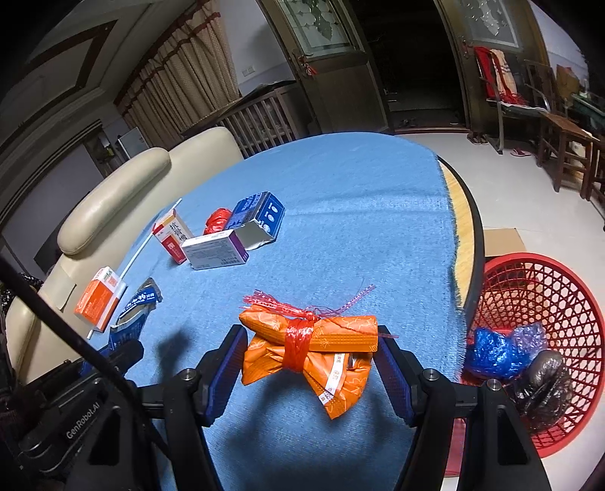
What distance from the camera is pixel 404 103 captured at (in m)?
2.53

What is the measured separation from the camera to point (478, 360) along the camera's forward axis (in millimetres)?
207

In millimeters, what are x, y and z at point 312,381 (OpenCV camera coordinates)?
(3, 52, 95)

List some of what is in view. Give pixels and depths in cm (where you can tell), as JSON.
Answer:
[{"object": "orange packet", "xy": [340, 340], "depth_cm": 9.7}, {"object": "counter", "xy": [340, 212], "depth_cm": 29.2}, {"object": "red basket", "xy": [537, 340]}]

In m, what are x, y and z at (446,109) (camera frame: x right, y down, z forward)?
(1.943, -2.159, 2.238)

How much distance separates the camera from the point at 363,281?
0.20m

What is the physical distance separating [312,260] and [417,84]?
354.7cm

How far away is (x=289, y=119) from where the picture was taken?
174.7cm

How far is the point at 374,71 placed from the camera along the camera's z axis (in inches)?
61.68

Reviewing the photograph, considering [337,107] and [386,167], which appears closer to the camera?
[386,167]

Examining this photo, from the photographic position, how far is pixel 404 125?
212.4cm

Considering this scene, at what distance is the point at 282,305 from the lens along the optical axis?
0.11m

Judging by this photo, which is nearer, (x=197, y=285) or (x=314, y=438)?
(x=314, y=438)

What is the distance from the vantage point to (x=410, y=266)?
0.20m

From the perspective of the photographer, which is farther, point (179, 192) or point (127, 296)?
point (179, 192)

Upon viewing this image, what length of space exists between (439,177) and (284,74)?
100.18 inches

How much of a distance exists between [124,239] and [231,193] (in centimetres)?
43.4

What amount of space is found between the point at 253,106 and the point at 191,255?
2.01 m
